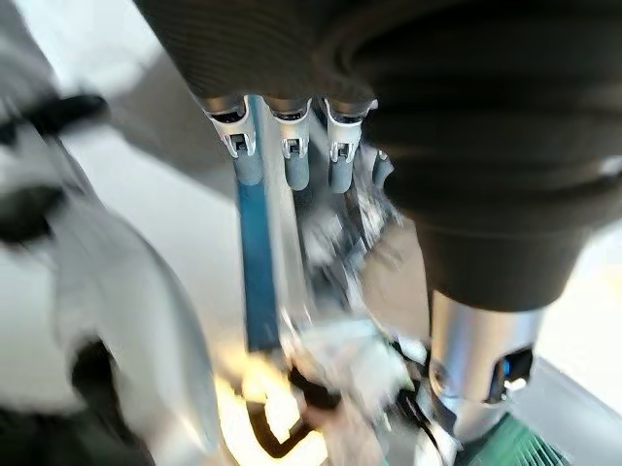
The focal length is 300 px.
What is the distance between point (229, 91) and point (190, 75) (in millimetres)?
11

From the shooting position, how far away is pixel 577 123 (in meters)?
0.04

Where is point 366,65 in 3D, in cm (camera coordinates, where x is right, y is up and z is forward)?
(0.9, 3.4, 5.5)

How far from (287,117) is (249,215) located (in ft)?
1.00

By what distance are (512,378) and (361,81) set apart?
80 mm

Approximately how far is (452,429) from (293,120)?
0.477ft

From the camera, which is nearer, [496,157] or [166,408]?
[496,157]

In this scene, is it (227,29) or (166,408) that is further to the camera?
(166,408)

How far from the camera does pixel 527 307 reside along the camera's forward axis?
6.3cm

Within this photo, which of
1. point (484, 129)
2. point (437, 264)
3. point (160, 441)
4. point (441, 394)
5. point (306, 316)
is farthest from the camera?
point (306, 316)

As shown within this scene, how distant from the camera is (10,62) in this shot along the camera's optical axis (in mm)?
476

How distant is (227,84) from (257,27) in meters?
0.03

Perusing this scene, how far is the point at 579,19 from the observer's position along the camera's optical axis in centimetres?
3.7

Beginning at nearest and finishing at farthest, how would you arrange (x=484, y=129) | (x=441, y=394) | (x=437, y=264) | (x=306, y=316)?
(x=484, y=129), (x=437, y=264), (x=441, y=394), (x=306, y=316)

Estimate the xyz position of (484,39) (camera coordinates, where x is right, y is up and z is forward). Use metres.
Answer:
(0.023, 0.029, 0.041)

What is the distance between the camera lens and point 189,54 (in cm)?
7.6

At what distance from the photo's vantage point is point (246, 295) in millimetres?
418

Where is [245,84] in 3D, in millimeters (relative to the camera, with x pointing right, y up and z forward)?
(-19, 46, 83)

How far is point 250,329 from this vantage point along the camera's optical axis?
0.41 meters

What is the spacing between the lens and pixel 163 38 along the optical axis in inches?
2.90

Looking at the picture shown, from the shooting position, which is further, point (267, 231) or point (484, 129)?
point (267, 231)

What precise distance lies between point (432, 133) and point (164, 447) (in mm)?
273

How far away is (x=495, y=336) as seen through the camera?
0.229 feet
